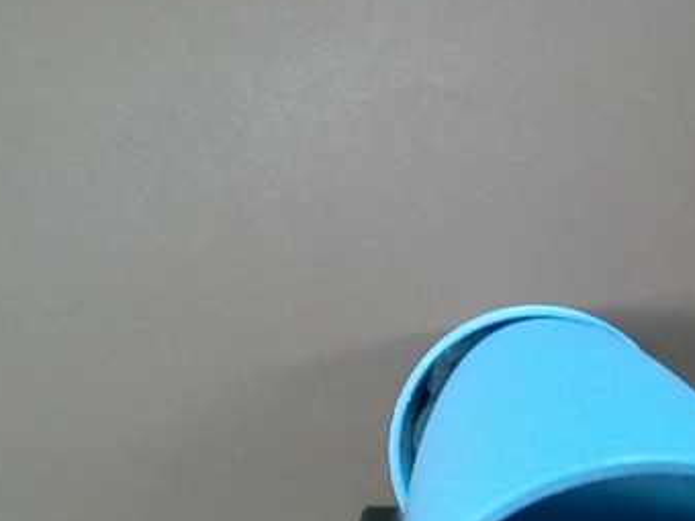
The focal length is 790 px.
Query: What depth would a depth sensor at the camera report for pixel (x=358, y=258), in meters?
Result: About 0.322 m.
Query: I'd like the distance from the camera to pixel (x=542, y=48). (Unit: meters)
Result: About 0.301 m.
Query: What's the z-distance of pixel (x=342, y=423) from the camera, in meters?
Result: About 0.328 m.
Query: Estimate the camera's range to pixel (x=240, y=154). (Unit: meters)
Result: About 0.329 m.
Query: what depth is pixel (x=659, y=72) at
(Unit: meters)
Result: About 0.292 m.
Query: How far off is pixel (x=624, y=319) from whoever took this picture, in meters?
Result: About 0.301 m.
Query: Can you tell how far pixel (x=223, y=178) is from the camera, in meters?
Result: About 0.331 m.
